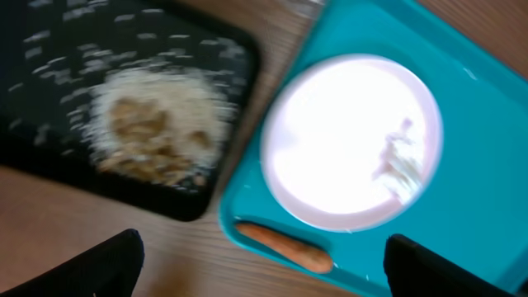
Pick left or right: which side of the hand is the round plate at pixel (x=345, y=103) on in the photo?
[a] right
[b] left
a
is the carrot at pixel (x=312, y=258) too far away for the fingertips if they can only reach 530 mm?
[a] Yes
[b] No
b
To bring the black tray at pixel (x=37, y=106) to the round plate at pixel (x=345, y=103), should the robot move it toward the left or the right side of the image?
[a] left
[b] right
b
